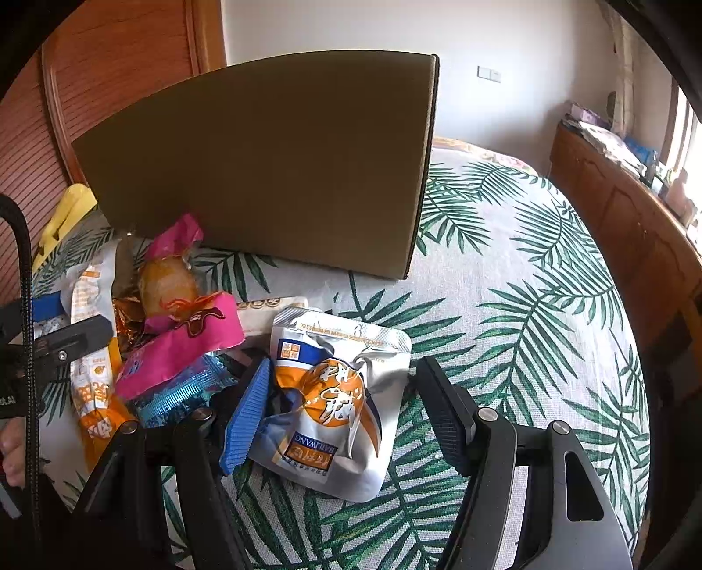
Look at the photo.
Q: how far away is the leaf-print cloth seen at (504,285) from the camera in this shot
Use metres. Reply in plain English.
A: The camera is 0.156 m from the leaf-print cloth seen at (504,285).
Q: What is the direct line distance between the pink packet seen at (184,333) and the leaf-print cloth seen at (504,285)? Use metres. Reply in plain English.
A: Approximately 0.185 m.
Q: Is the separation between the blue wrapper seen at (175,394) and the camera under 0.2 m?
A: Yes.
Q: What's the distance from my viewpoint to the spot at (557,363)? Use metres. Reply in plain English.
A: It's roughly 0.116 m from the lens.
Q: Camera distance of the spot at (530,204)? Use metres. Reply in plain English.
A: 0.229 m.
Q: Can you tell if the spot at (297,416) is closer to the camera than the brown cardboard box seen at (271,166)?
A: Yes.
